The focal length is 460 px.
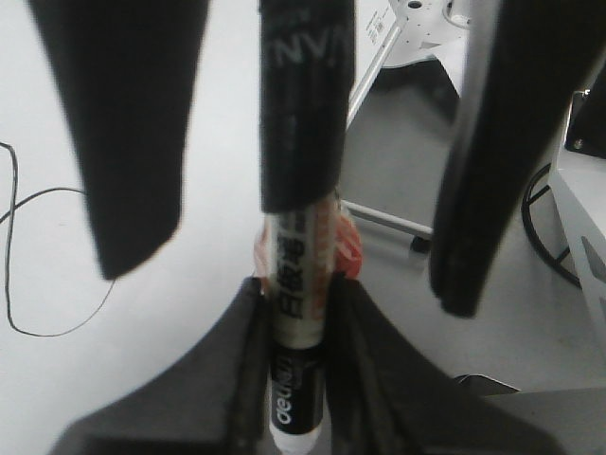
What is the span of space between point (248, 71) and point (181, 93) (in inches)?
16.03

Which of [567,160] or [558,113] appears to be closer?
[558,113]

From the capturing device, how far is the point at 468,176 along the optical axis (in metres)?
0.084

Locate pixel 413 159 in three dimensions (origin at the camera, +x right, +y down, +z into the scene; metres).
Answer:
(0.383, -0.163, 1.625)

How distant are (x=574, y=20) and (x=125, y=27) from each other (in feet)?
0.222

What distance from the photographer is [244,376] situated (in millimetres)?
70

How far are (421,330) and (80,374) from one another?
1.000 m

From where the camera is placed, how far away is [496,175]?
82 mm

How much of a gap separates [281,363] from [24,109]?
31.0 centimetres

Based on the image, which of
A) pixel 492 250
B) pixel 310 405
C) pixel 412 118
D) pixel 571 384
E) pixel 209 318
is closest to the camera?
pixel 492 250

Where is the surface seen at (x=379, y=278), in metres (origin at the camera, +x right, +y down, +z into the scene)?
(0.214, 0.203, 1.319)

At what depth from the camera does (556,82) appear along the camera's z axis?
0.071m

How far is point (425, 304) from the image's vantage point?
125.8 centimetres

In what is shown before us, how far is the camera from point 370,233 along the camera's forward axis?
1.419 meters

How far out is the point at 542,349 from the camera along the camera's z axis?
3.842 feet

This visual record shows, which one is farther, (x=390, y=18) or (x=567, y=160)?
(x=390, y=18)

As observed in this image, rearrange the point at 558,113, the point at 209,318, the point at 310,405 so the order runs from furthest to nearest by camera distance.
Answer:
the point at 209,318
the point at 310,405
the point at 558,113

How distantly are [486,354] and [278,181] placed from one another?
4.024 ft

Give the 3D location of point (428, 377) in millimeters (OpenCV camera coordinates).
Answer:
(19, 26, 72)

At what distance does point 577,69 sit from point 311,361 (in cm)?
7.8

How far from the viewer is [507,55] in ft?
0.237

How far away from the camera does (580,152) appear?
0.451m

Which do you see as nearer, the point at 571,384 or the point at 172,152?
the point at 172,152
